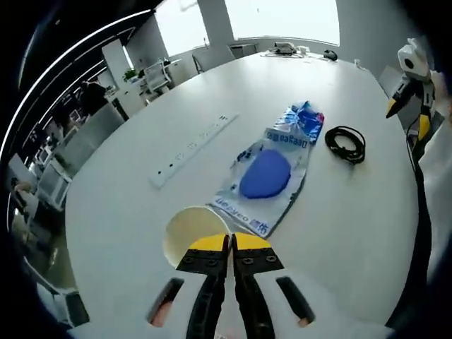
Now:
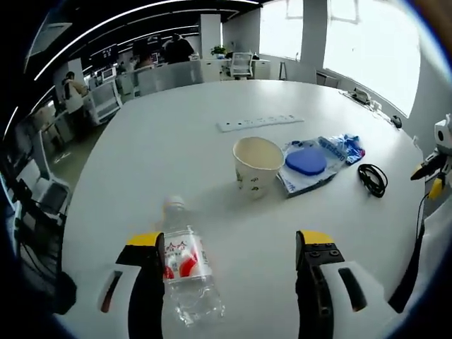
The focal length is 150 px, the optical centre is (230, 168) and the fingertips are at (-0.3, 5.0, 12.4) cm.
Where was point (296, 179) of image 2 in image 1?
[264, 210]
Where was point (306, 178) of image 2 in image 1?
[275, 200]
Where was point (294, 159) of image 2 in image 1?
[251, 182]
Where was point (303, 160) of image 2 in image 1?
[261, 178]
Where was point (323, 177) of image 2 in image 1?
[294, 189]
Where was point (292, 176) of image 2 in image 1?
[257, 210]
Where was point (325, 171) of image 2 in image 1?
[292, 175]
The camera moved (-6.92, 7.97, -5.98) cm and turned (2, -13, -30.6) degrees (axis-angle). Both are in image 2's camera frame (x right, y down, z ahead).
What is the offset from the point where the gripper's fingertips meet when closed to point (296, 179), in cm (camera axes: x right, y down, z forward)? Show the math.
Same point in image 1: (264, 210)
Lens distortion: small
Corrected for the turn = (264, 210) rotated by (-2, 13, 30.6) degrees = (271, 240)
Shift in y = 240 - 179 = 61 px
Pixels from centre = 240 - 168 = 72 px
Depth = (focal length · move down - pixels from centre · move ahead) / shift = (150 · 7.97 - 72 · (-5.98)) / 61 = (1195.5 - (-430.56)) / 61 = 1626.06 / 61 = 26.7 cm
Right of the camera ≈ 12.8 cm
Down from the camera ≈ 2.1 cm
Offset = (right, down, depth) - fingertips = (12.8, 2.1, 26.7) - (-0.3, 5.0, 12.4) = (13.1, -2.9, 14.3) cm
Between the fingers? no
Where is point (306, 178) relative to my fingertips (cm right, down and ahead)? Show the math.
Same point in image 1: (275, 200)
Lens distortion: small
Corrected for the turn = (275, 200) rotated by (-2, 13, 30.6) degrees = (287, 238)
Shift in y = 238 - 178 = 60 px
Pixels from centre = 238 - 168 = 70 px
Depth = (focal length · move down - pixels from centre · move ahead) / shift = (150 · 7.97 - 70 · (-5.98)) / 60 = (1195.5 - (-418.6)) / 60 = 1614.1 / 60 = 26.9 cm
Right of the camera ≈ 15.2 cm
Down from the camera ≈ 2.0 cm
Offset = (right, down, depth) - fingertips = (15.2, 2.0, 26.9) - (-0.3, 5.0, 12.4) = (15.5, -3.0, 14.5) cm
Between the fingers? no
